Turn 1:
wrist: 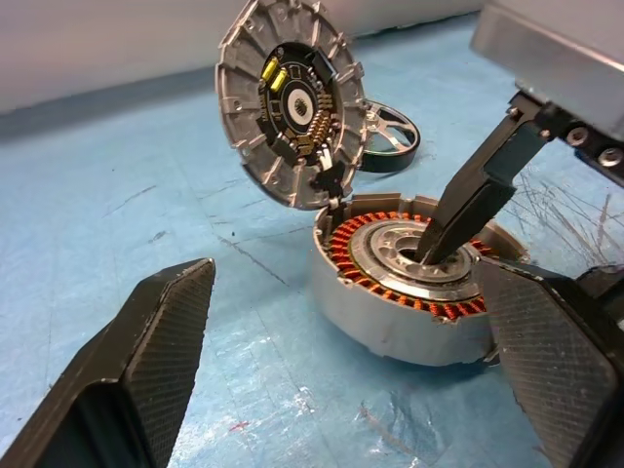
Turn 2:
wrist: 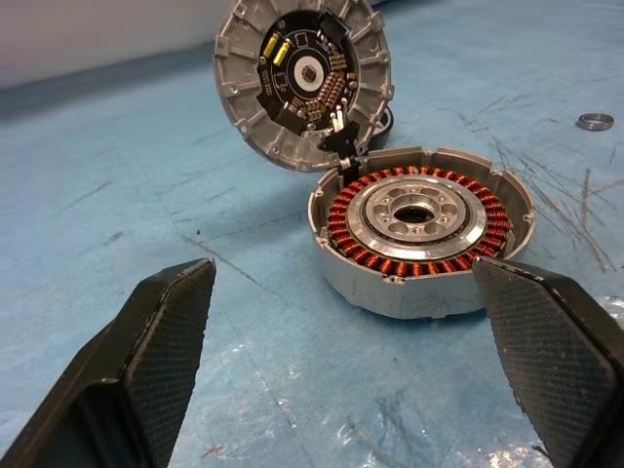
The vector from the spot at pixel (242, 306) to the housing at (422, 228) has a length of 88mm.
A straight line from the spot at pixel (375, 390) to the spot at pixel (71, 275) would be 172mm long.
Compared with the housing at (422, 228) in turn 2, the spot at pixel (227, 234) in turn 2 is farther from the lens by 57mm.
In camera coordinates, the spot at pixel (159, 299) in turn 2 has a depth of 76mm.
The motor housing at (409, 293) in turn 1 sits 152mm from the camera.
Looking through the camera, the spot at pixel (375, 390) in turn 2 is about 141mm away.
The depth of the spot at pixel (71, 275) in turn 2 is 208mm.
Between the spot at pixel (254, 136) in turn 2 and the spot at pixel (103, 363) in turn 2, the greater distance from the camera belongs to the spot at pixel (254, 136) in turn 2.
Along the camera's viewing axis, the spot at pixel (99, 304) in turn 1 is 208mm out.
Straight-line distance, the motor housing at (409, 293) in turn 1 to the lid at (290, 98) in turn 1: 106mm.
